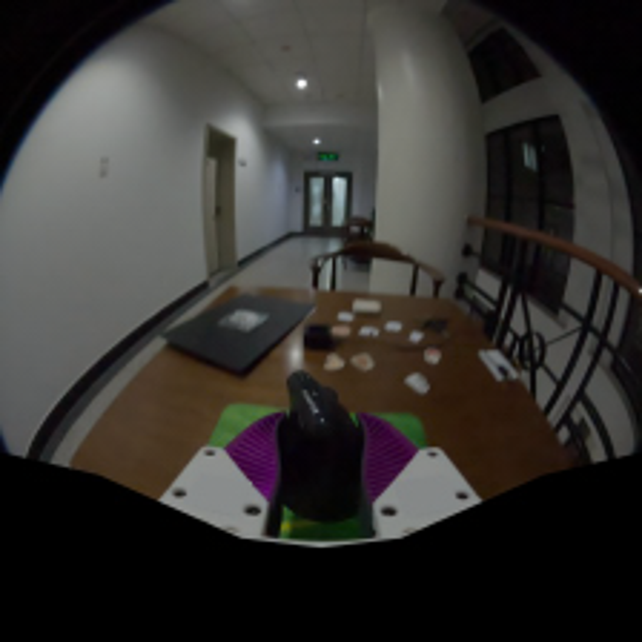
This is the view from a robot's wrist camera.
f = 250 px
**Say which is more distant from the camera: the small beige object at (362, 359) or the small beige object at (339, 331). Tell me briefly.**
Probably the small beige object at (339, 331).

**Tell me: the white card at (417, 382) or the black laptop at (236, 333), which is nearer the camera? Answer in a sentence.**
I'd say the white card.

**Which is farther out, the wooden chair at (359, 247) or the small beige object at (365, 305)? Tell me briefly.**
The wooden chair, by depth.

